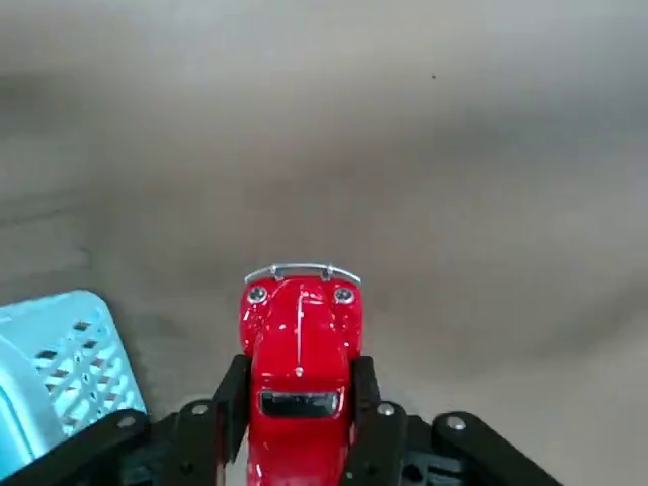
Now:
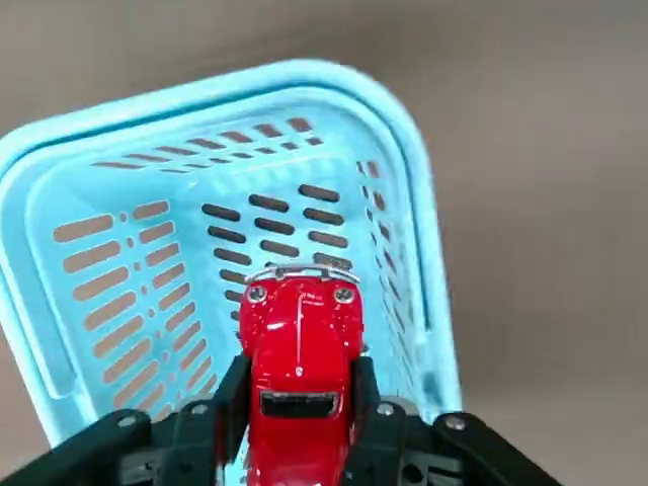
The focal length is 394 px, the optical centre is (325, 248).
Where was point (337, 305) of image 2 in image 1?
moved
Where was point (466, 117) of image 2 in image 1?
[195, 264]
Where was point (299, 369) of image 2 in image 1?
moved
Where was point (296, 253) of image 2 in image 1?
[68, 375]
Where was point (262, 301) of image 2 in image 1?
moved
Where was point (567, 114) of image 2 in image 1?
[275, 260]
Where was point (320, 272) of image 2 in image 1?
moved
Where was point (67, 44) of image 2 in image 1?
out of view
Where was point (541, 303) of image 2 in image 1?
hidden
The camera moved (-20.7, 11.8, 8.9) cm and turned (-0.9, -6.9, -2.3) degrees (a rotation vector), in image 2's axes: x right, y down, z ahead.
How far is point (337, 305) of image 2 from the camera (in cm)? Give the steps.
Match in image 1: it moved, so can't triangulate
Depth by eye ≈ 14.6 cm
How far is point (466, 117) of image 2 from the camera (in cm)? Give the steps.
Match in image 1: (195, 264)
Lens distortion: small
Corrected for the turn = (195, 264) rotated by (0.9, 6.9, 2.3) degrees = (245, 253)
Disparity in x = 245 - 466 = -221 px
Pixels from centre = 245 - 325 = -80 px
Depth = (focal length × move right - pixels from centre × move ahead) / disparity = (394 × (-20.7) - (-80) × 8.9) / (-221) = (-8155.8 - (-712)) / (-221) = -7443.8 / (-221) = 33.7 cm
